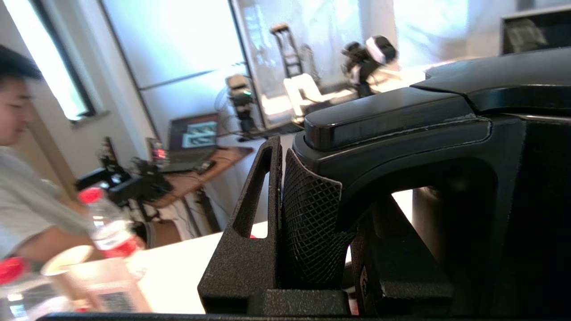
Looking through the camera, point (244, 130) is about 1.48 m away.
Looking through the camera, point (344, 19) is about 2.04 m away.
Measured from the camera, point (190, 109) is 1.67 m away.
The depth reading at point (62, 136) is 2.96 m.
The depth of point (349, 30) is 2.07 m.
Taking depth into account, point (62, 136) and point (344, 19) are 2.96 m apart.
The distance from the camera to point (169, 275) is 0.59 m.
